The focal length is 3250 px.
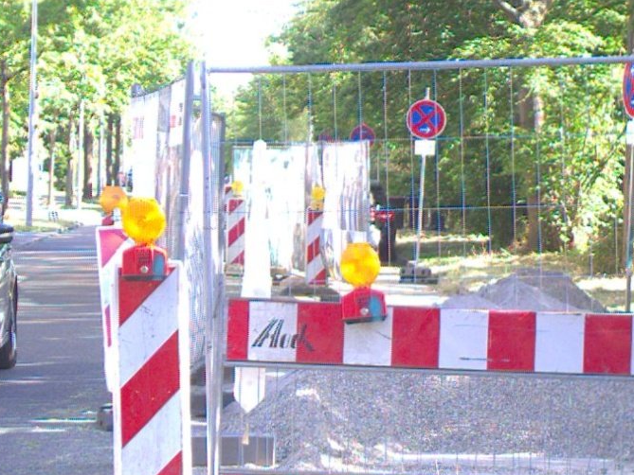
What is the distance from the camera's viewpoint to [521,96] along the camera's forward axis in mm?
57985

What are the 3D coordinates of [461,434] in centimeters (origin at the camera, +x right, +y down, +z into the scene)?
(82, 111, 1851)

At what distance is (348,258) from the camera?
42.4 meters

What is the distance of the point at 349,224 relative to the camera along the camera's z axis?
138 ft

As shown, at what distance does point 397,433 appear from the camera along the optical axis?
60.0 ft

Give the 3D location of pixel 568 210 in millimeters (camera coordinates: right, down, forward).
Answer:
(4078, -439, 52988)

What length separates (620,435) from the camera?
18.4 metres

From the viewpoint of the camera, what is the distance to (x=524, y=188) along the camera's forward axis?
6166cm

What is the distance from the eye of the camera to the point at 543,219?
6176 centimetres

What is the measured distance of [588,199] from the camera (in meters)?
52.6

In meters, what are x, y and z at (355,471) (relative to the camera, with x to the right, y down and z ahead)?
(0.20, 1.20, 16.70)

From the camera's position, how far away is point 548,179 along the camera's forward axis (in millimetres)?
52646
